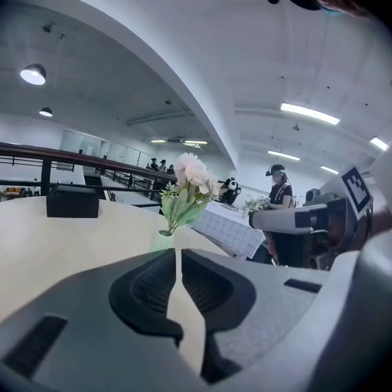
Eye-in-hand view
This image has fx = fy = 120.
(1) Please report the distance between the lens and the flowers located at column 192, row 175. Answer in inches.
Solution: About 8.0 in.
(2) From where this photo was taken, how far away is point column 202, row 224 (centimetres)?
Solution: It's 113.9 cm away.
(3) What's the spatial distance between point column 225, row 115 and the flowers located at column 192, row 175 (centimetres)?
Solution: Approximately 314.9 cm.
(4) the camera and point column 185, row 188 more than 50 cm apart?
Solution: No
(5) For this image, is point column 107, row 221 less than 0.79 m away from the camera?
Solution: Yes
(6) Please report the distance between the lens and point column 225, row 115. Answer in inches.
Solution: Maybe 99.8 in.
